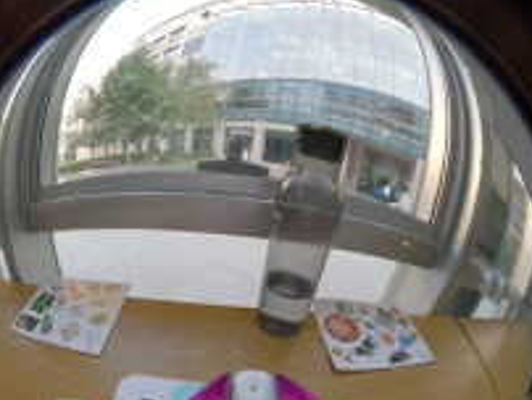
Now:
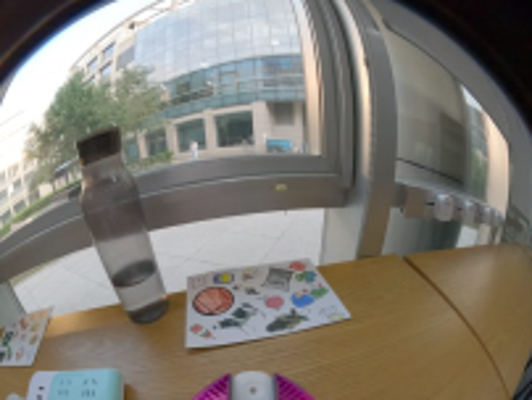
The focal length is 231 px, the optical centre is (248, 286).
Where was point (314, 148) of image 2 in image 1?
[424, 214]
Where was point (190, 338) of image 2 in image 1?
[336, 360]
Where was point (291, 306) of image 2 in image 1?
[399, 345]
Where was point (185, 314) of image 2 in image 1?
[322, 335]
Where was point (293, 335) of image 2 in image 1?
[406, 368]
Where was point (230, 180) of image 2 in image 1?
[374, 222]
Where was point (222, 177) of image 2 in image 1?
[365, 216]
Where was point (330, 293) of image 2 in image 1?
[420, 339]
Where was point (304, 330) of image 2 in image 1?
[411, 365]
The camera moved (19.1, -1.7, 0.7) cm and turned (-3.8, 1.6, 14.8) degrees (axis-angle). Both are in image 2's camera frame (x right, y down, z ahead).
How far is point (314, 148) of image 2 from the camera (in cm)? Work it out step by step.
Same point in image 1: (424, 214)
Lens distortion: too large to triangulate
Depth: about 35.3 cm
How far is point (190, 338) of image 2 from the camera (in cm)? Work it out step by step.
Same point in image 1: (336, 360)
Lens distortion: too large to triangulate
Depth: about 26.9 cm
